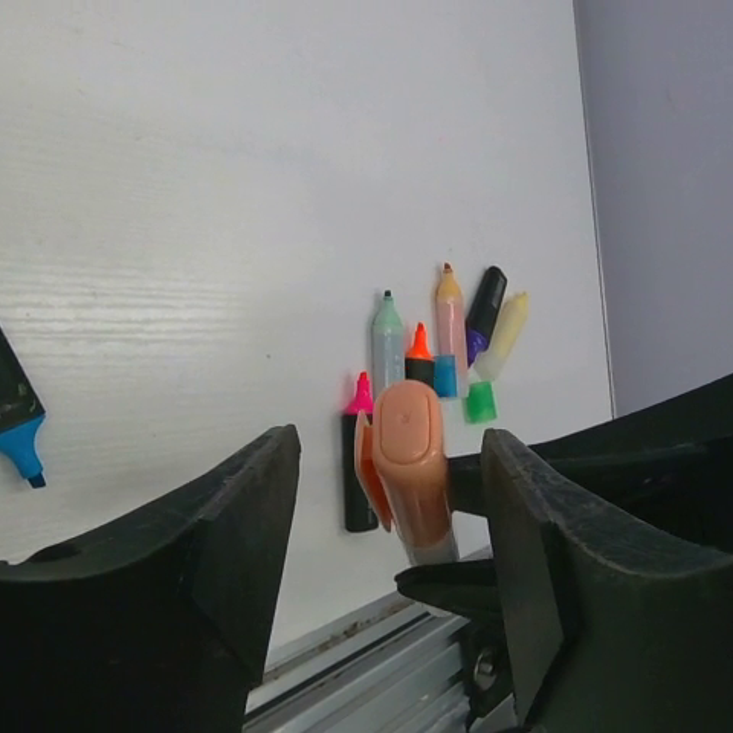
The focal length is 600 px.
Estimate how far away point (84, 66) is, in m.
0.269
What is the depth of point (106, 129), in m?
0.275
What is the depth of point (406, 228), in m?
0.434
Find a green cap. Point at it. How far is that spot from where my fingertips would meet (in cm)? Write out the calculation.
Where the fingertips would meet: pixel (390, 440), depth ≈ 14.9 cm
Green cap: pixel (481, 411), depth ≈ 47.0 cm
Forward = object depth - fingertip depth = 47.0 - 14.9 = 32.1 cm
Right of the fingertips ≈ 5.9 cm
Down from the fingertips ≈ 1.2 cm
Straight-line distance = √(forward² + right² + down²) = √(32.1² + 5.9² + 1.2²) = 32.7 cm
